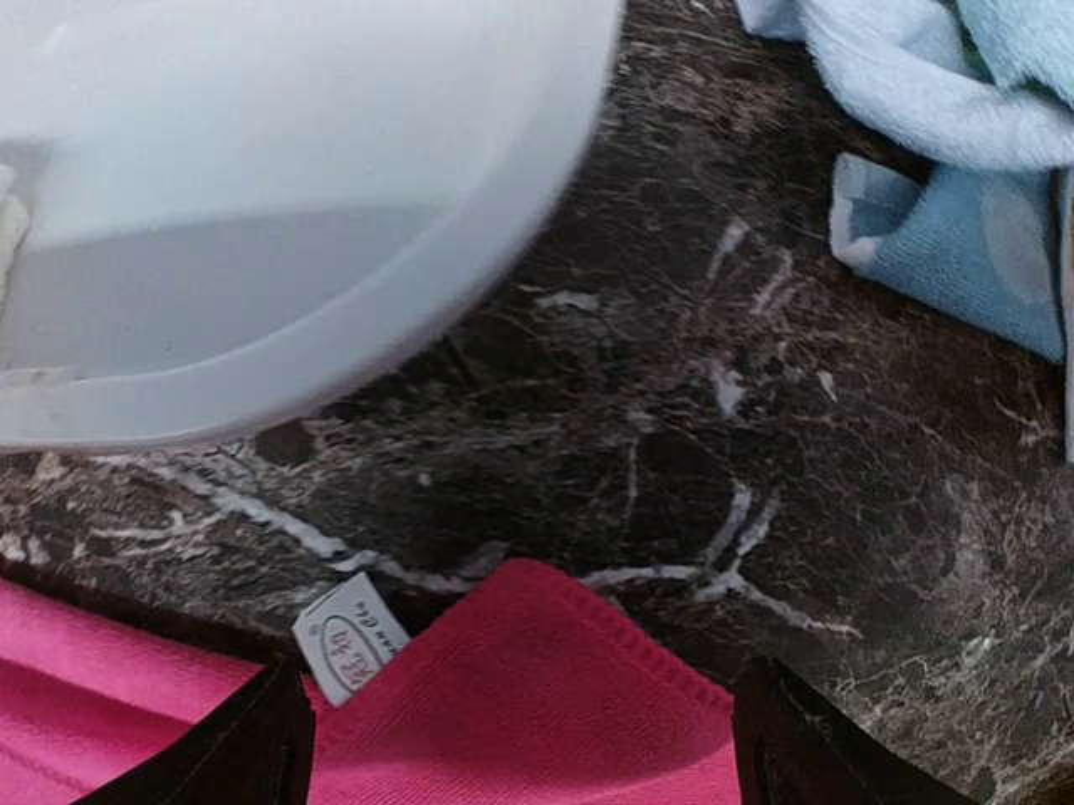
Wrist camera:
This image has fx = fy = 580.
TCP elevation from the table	3.7 cm
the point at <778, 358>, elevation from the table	0.0 cm
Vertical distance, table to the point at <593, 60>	8.0 cm
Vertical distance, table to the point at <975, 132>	4.0 cm
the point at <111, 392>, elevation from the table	8.1 cm
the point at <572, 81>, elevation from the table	8.0 cm
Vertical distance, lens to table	13.8 cm
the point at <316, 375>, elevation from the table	8.0 cm
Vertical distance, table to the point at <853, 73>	3.6 cm
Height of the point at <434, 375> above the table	0.0 cm
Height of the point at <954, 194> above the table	2.0 cm
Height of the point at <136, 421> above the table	8.1 cm
